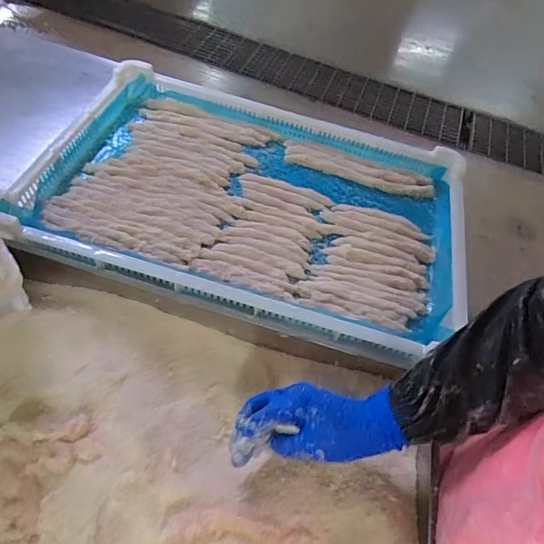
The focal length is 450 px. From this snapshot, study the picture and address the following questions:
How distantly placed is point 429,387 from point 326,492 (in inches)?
6.20

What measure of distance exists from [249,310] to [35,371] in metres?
0.251

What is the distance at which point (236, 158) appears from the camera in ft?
2.321

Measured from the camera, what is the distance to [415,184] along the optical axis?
2.398 ft

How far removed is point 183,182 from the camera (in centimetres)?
65.1

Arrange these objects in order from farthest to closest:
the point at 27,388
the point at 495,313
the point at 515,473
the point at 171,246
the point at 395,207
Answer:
1. the point at 395,207
2. the point at 171,246
3. the point at 27,388
4. the point at 495,313
5. the point at 515,473

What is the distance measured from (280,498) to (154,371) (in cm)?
19.8

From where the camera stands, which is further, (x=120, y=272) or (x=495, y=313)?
(x=120, y=272)

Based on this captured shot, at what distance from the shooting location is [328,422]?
1.368 feet

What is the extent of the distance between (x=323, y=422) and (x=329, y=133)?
0.498 meters

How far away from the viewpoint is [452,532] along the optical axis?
1.177 feet

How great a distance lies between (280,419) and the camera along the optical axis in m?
0.425

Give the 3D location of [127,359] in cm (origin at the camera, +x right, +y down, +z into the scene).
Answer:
(-16.9, 10.2, 52.8)

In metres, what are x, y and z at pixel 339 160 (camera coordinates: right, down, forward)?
(0.111, -0.184, 0.738)

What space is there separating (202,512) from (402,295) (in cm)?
34.5

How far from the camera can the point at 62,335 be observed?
522mm

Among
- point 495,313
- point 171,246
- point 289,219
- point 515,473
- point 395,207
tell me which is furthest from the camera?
point 395,207

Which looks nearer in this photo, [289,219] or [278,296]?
[278,296]

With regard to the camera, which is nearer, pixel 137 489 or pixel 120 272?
pixel 137 489

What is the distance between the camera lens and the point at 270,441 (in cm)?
43.2

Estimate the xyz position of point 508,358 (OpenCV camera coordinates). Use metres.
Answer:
(0.202, 0.074, 0.386)

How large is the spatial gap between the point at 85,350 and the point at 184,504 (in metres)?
0.204

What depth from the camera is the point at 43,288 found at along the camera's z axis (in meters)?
0.580
